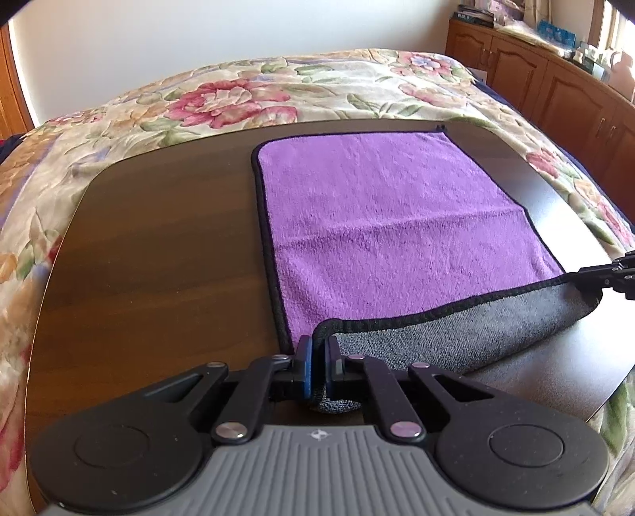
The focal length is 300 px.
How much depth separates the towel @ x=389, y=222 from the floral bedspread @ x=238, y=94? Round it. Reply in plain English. It's 27 centimeters deeper.
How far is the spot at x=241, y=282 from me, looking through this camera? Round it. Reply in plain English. I'd estimate 22 centimeters.
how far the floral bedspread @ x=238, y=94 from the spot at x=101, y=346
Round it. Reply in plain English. They're about 55 centimeters apart.
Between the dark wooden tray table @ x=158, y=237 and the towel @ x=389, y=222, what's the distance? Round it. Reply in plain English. I'd say 21 centimeters.
